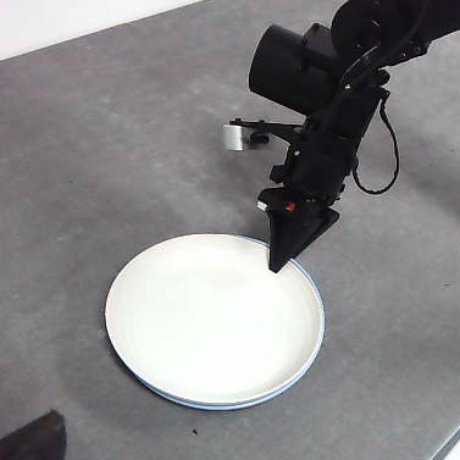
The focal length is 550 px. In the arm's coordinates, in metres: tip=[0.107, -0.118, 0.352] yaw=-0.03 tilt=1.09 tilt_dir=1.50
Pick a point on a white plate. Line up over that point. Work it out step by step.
White plate: pixel (209, 315)
Going straight down, the gripper lands: below the image
Error right in the image: about -0.043 m
Error up in the image: about 0.291 m
Image right, in the arm's axes = (cos(yaw), sin(yaw)) = (cos(-0.03), sin(-0.03)) = (1.000, -0.030)
Image up, in the arm's axes = (-sin(yaw), cos(yaw)) = (0.030, 1.000)
Move = error right * image right + error up * image up = -0.043 * (1.000, -0.030) + 0.291 * (0.030, 1.000) = (-0.034, 0.292) m
New position = tip + move = (0.107, -0.118) + (-0.034, 0.292) = (0.073, 0.174) m
Length of the move = sqrt((-0.034)^2 + 0.292^2) = 0.294 m
Already lined up (within 0.02 m)? 0.294 >= 0.02, so no
